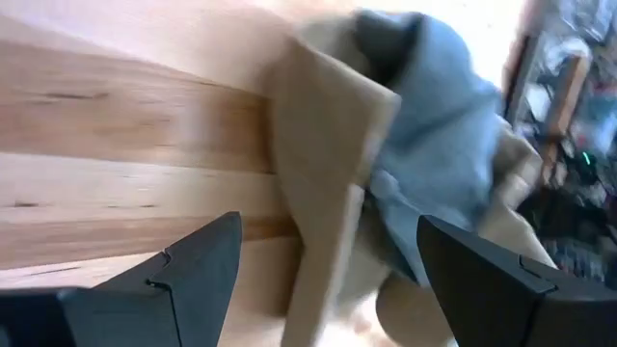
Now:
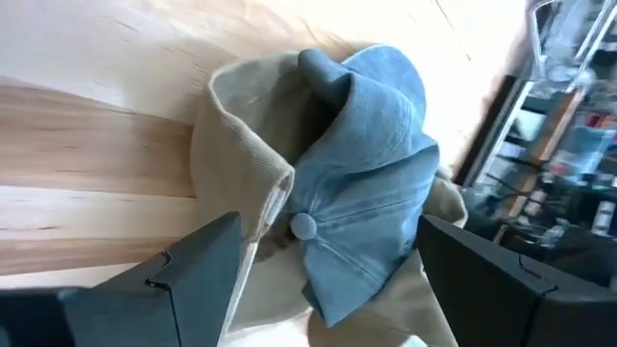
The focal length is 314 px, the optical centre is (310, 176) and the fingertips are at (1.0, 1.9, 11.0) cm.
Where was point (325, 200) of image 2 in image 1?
[398, 155]
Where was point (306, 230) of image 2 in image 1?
[384, 188]
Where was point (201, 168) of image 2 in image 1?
[287, 128]
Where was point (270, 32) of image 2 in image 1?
[319, 0]
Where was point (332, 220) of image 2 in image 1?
[408, 175]
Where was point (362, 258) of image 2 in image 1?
[442, 212]
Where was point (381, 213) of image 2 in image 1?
[457, 161]
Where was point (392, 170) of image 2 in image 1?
[460, 116]
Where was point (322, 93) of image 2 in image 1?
[384, 47]
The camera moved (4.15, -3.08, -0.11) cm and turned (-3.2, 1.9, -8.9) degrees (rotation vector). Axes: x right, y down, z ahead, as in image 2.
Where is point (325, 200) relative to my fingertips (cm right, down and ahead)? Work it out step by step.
Match in image 1: (398, 155)
Lens distortion: small
Corrected for the turn = (398, 155) rotated by (3.2, -1.9, 8.9) degrees = (391, 151)
Disparity in x = 391 - 325 = 66 px
Pixels from centre = 391 - 310 = 81 px
Depth = (focal length * move right - pixels from centre * move ahead) / disparity = (314 * 4.15 - 81 * (-0.11)) / 66 = (1303.1 - (-8.91)) / 66 = 1312.01 / 66 = 19.9 cm
Right of the camera = (x - centre x) * depth / focal length = (325 - 310) * 19.9 / 314 = 1.0 cm
Down from the camera = (y - centre y) * depth / focal length = (200 - 176) * 19.9 / 314 = 1.5 cm
Offset = (right, down, depth) - fingertips = (1.0, 1.5, 19.9) - (1.0, 1.9, 11.0) = (0.0, -0.4, 8.9) cm
If I closed now, would that point be between the fingertips? no
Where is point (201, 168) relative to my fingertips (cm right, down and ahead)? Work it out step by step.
Match in image 1: (287, 128)
Lens distortion: small
Corrected for the turn = (287, 128) rotated by (3.2, -1.9, 8.9) degrees = (285, 106)
Disparity in x = 285 - 201 = 84 px
Pixels from centre = 285 - 310 = -25 px
Depth = (focal length * move right - pixels from centre * move ahead) / disparity = (314 * 4.15 - (-25) * (-0.11)) / 84 = (1303.1 - 2.75) / 84 = 1300.35 / 84 = 15.5 cm
Right of the camera = (x - centre x) * depth / focal length = (201 - 310) * 15.5 / 314 = -5.4 cm
Down from the camera = (y - centre y) * depth / focal length = (168 - 176) * 15.5 / 314 = -0.4 cm
Offset = (right, down, depth) - fingertips = (-5.4, -0.4, 15.5) - (1.0, 1.9, 11.0) = (-6.4, -2.3, 4.5) cm
If I closed now, would that point be between the fingertips? no
